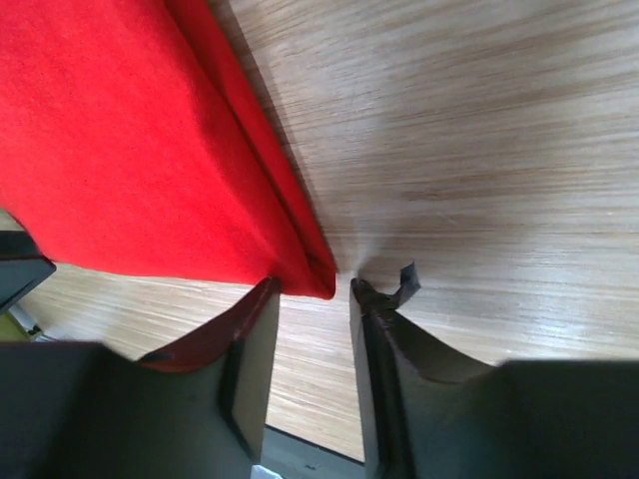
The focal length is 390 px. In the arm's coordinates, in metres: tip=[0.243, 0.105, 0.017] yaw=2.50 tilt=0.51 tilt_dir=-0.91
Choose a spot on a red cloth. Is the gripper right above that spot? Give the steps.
Red cloth: at (147, 169)
Spot straight below the gripper: (313, 286)
Error right in the picture ≈ -0.070 m
Error up in the picture ≈ 0.033 m
Picture right, in the arm's axes = (cos(yaw), sin(yaw)) = (cos(2.50), sin(2.50)) = (-0.801, 0.598)
Picture up, in the arm's axes = (-sin(yaw), cos(yaw)) = (-0.598, -0.801)
Move = error right × picture right + error up × picture up = -0.070 × (-0.801, 0.598) + 0.033 × (-0.598, -0.801) = (0.036, -0.068) m
Goal = tip + move = (0.243, 0.105) + (0.036, -0.068) = (0.279, 0.037) m
Distance to move = √(0.036² + (-0.068)²) = 0.077 m
Lined up (within 0.02 m)? 0.077 ≥ 0.02, so no
